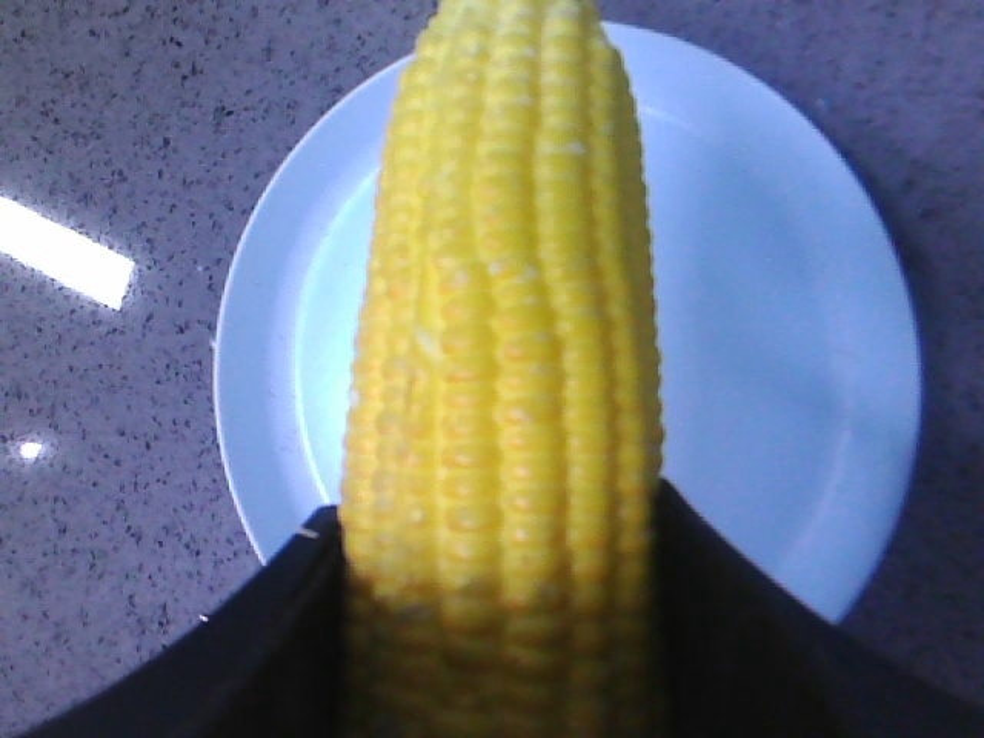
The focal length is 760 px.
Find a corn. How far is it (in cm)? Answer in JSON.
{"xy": [503, 438], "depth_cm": 9.1}
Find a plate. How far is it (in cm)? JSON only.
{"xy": [787, 329], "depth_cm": 19.5}
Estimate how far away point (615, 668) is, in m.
0.09
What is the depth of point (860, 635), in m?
0.19
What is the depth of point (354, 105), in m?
0.22
